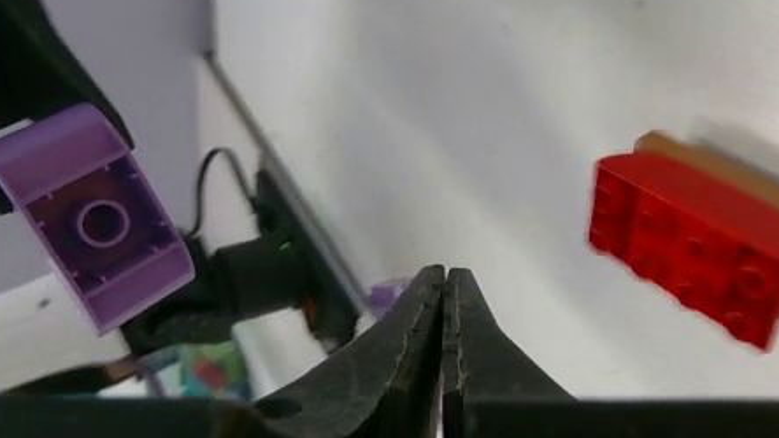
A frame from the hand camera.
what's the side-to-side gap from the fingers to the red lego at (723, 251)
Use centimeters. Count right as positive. 7.1
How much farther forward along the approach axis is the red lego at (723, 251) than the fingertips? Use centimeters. 2.3
